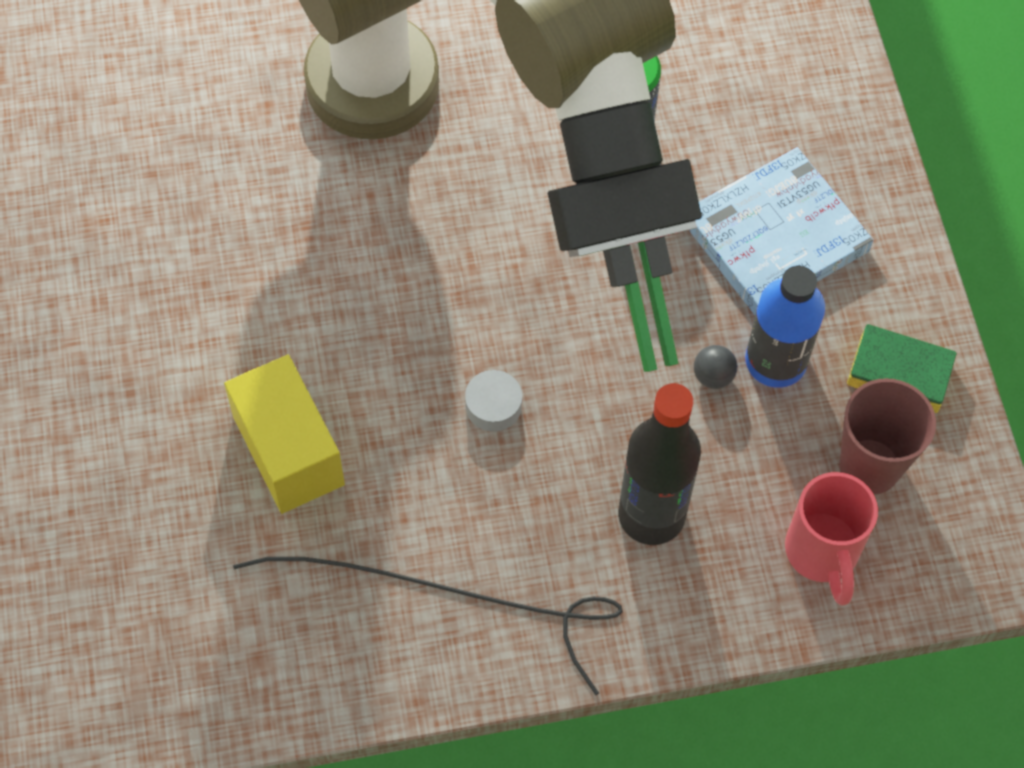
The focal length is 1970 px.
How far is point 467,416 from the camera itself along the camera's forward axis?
5.817 feet

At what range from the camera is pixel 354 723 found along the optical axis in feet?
5.407

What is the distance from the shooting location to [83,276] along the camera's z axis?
1.831 m

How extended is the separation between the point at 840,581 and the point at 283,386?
0.506 metres

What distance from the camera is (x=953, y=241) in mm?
2663

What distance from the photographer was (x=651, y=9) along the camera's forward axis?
1.531m

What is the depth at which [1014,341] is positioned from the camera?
8.523ft

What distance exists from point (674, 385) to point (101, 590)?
1.761 ft

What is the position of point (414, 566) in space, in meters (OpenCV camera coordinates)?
(-0.085, 0.158, 1.710)

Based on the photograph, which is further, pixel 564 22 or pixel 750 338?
pixel 750 338

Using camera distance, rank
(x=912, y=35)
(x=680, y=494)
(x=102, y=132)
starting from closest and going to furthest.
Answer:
(x=680, y=494)
(x=102, y=132)
(x=912, y=35)

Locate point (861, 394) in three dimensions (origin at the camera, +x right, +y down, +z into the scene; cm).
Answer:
(29.9, 0.9, 168.6)

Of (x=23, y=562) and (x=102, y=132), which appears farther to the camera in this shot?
(x=102, y=132)

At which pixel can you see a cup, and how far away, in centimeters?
(885, 432), 174.6 centimeters

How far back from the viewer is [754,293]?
5.925ft

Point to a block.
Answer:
[285,433]

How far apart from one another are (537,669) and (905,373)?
42.8cm

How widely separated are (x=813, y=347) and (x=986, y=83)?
3.832ft

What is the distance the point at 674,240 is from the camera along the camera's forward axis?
1855 millimetres
